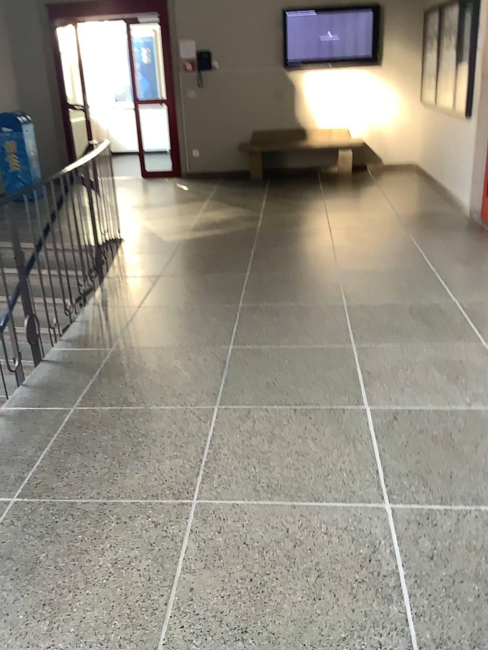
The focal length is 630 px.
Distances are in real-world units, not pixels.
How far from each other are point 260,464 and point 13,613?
1.03 metres

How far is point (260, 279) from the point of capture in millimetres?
4611

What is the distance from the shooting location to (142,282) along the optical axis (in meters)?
4.64

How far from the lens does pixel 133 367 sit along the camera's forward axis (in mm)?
3362

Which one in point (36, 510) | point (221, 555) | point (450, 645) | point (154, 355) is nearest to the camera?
point (450, 645)

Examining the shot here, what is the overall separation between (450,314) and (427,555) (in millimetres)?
2072

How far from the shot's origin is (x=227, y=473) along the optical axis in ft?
8.06

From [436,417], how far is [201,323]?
1636 millimetres

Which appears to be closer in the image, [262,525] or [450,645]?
[450,645]

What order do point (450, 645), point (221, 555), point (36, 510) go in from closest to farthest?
point (450, 645), point (221, 555), point (36, 510)

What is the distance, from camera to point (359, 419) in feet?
9.07

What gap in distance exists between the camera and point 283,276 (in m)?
4.64

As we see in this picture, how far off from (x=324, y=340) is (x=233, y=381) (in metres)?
0.68

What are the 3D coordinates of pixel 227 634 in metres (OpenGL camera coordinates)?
(-0.05, -0.86, -1.76)

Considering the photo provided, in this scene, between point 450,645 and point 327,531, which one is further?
point 327,531

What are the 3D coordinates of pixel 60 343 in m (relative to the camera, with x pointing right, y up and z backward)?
(-1.07, -0.11, -3.65)

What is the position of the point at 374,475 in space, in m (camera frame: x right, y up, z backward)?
(0.49, -0.57, -2.40)

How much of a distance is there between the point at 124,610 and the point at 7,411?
1.42 meters

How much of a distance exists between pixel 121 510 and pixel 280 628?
0.76 meters

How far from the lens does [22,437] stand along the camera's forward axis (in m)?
2.76

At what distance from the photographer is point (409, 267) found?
15.4ft

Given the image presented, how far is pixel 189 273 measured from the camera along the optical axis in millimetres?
4801
